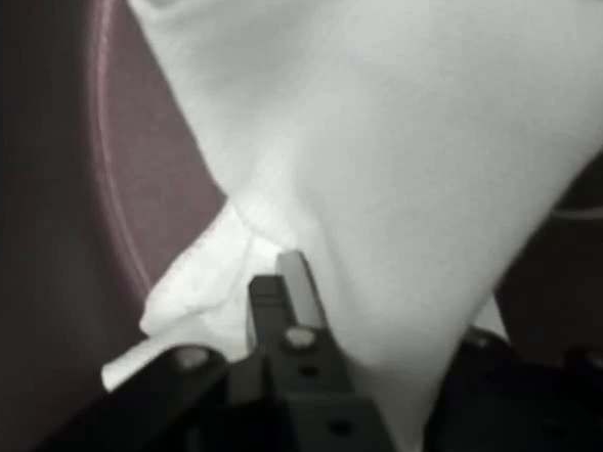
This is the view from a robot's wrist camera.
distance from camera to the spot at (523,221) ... 137mm
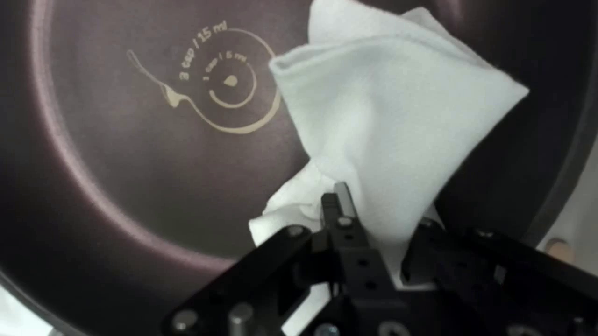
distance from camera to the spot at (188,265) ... 217mm
